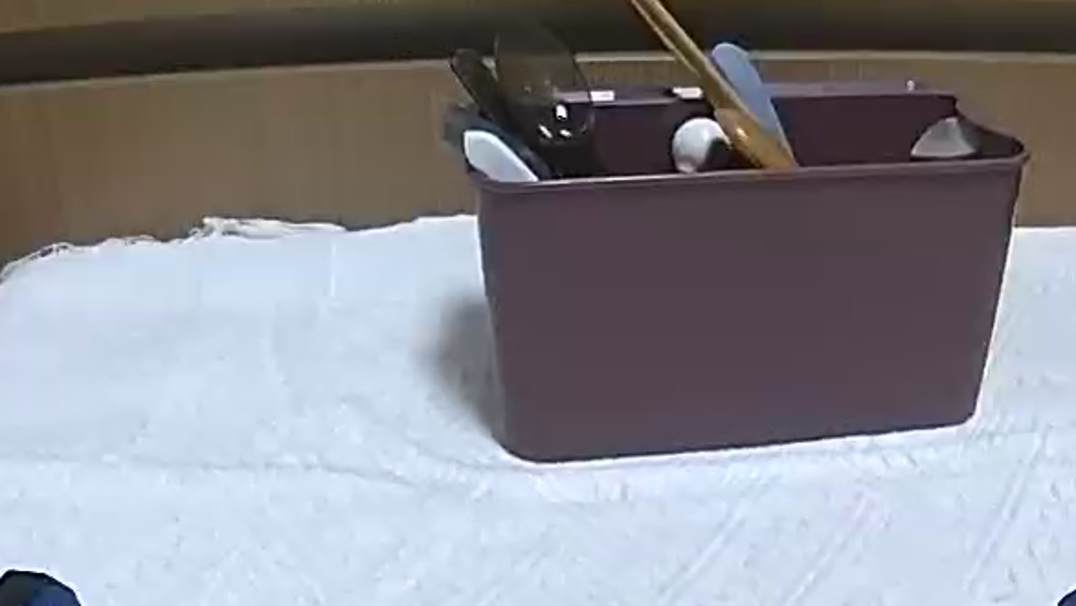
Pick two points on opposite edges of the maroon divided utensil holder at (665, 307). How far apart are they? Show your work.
True span ~ 17.9 cm
Edges: (487, 288), (1007, 244)
Span in the image = sqrt((1007 - 487)**2 + (288 - 244)**2) = 522 px
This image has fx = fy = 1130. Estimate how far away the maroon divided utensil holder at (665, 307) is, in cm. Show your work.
Distance = focal length * true span / span in the image = 1130 * 17.9 / 522 = 38.7 cm
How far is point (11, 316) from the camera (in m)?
0.481
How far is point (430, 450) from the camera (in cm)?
39.4
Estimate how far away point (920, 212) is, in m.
0.361
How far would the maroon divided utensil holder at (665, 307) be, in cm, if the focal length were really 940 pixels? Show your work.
Distance = focal length * true span / span in the image = 940 * 17.9 / 522 = 32.2 cm
